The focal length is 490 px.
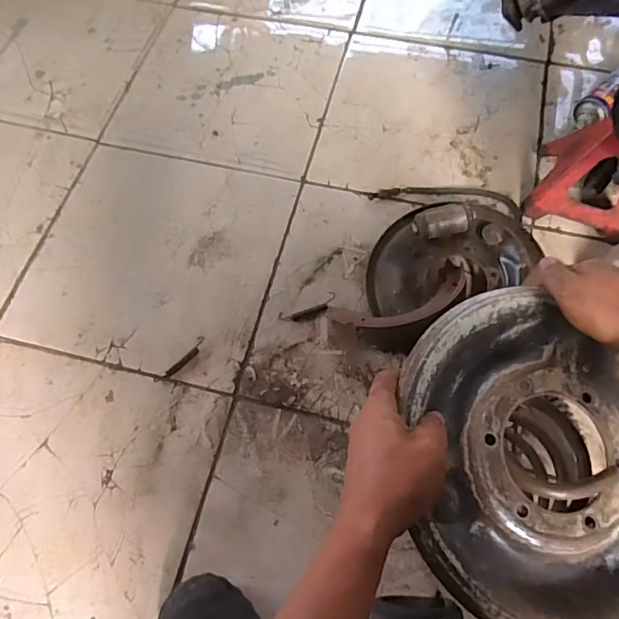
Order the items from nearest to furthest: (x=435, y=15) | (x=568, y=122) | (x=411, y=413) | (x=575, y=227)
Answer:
(x=411, y=413) → (x=575, y=227) → (x=568, y=122) → (x=435, y=15)

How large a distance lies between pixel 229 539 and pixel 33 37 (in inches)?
41.06

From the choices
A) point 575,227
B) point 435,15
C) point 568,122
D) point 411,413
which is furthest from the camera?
point 435,15

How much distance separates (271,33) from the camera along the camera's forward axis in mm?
1027

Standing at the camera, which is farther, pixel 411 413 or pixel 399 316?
pixel 399 316

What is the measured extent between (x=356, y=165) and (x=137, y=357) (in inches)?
19.86

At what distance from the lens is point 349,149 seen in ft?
2.99

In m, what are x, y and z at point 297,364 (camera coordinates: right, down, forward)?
(-0.018, 0.084, 0.747)

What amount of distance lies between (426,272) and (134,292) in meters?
0.47

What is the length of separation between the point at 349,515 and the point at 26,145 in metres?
0.91

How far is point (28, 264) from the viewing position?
0.83 m

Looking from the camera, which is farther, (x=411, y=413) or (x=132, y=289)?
(x=132, y=289)

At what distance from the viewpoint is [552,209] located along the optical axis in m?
0.82

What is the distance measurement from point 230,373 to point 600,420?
0.49 m

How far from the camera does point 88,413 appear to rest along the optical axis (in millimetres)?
723

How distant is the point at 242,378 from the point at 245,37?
725 millimetres

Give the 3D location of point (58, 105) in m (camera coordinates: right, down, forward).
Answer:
(-0.487, -0.395, 0.954)

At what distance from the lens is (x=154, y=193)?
859 mm

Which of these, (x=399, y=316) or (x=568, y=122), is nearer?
(x=399, y=316)

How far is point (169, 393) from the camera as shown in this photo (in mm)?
729

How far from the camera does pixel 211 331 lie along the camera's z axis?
2.518 ft

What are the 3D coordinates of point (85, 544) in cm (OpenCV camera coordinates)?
(-29.4, 30.9, 64.7)

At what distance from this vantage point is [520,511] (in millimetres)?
380
